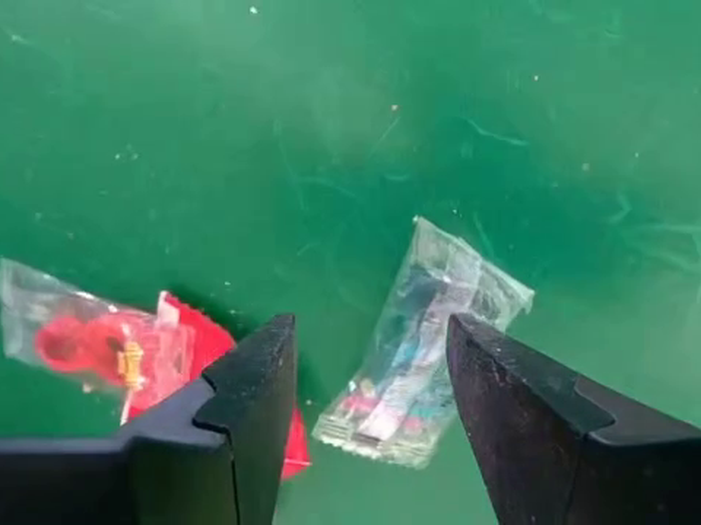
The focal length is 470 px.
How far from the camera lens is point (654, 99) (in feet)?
0.37

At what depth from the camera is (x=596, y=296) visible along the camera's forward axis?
0.13m

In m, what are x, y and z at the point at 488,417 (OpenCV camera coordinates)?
(0.025, 0.028, 0.085)

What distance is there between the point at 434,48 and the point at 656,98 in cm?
5.4

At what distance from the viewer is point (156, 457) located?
0.04 m

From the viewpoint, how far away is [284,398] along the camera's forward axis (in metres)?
0.09

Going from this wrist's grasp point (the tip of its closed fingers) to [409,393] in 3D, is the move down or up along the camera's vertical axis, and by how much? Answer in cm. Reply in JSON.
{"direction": "down", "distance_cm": 2.0}

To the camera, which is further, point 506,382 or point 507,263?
point 507,263

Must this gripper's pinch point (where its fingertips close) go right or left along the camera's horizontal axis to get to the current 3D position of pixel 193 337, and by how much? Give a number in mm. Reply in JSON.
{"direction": "left", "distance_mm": 57}

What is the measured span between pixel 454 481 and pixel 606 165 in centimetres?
10.6

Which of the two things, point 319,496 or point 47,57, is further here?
point 319,496

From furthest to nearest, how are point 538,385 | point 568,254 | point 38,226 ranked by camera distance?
1. point 38,226
2. point 568,254
3. point 538,385

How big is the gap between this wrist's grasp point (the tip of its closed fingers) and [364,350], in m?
0.04

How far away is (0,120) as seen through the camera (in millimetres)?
152

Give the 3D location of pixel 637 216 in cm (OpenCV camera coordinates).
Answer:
(7.3, -1.2, 12.2)

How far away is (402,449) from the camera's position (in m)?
0.15

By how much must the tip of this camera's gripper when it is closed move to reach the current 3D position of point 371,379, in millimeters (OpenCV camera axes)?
(-2, 17, 31)

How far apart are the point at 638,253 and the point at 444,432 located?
75 millimetres

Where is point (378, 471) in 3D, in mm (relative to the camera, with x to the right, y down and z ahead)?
(9, 70, 159)

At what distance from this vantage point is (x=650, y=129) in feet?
0.38

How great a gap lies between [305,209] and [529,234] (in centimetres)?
6.2

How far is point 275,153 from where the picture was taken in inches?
5.37

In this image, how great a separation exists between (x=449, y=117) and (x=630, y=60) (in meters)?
0.04

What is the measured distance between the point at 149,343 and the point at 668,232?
0.15 metres

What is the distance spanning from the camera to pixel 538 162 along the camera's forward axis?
123 mm

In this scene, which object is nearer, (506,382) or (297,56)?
(506,382)

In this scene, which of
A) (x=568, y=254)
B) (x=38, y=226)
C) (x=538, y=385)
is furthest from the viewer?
(x=38, y=226)
